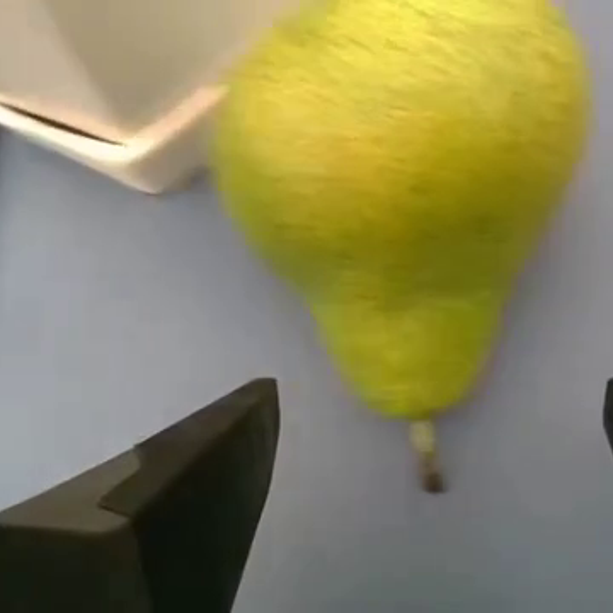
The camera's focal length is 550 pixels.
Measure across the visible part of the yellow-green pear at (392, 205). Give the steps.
True span ≈ 6.9 cm
Opposite edges: (213, 131), (526, 261)
Apparent span = √((526 - 213)² + (261 - 131)²) = 339 px
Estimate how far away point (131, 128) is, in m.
0.158
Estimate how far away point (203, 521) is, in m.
0.076
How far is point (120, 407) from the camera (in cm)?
15.9
